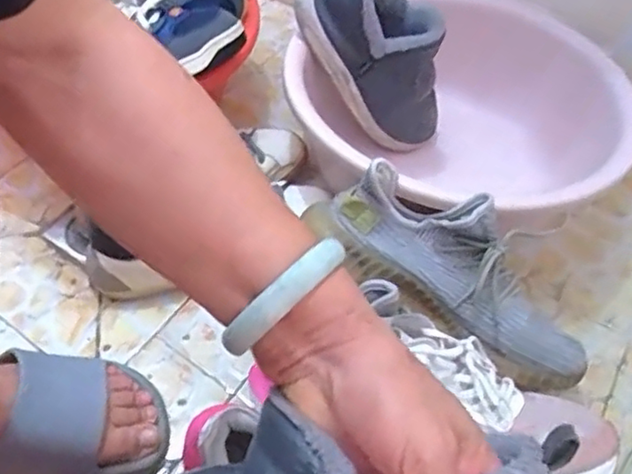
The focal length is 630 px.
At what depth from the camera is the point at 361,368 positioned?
0.28 metres

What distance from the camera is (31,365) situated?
541 mm

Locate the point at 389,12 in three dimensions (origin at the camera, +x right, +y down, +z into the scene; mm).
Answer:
(85, -261, 715)

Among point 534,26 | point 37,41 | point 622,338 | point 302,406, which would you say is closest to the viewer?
point 37,41

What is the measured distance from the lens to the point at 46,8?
0.879 feet

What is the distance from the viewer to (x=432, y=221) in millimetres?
594

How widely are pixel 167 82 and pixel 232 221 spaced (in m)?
0.07

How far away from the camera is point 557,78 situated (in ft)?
2.56

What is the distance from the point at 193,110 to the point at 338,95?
481mm

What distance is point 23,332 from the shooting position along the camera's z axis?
0.63m

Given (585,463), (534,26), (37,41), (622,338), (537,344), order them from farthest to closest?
(534,26)
(622,338)
(537,344)
(585,463)
(37,41)

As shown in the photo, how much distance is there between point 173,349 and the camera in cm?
63.4

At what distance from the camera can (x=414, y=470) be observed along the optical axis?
0.890ft

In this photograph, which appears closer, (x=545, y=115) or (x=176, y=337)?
(x=176, y=337)

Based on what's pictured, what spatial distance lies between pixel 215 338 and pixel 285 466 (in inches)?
14.19

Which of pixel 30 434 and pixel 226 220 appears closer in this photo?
pixel 226 220

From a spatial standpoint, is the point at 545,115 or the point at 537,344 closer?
the point at 537,344

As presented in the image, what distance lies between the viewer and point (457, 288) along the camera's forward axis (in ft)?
1.90

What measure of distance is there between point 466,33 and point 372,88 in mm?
185

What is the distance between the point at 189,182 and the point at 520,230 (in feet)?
1.23

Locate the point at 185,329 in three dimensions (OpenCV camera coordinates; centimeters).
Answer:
(-13.2, 9.1, 64.2)

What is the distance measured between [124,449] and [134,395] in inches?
1.85

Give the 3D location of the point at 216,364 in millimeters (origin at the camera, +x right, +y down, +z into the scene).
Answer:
(-98, 124, 630)
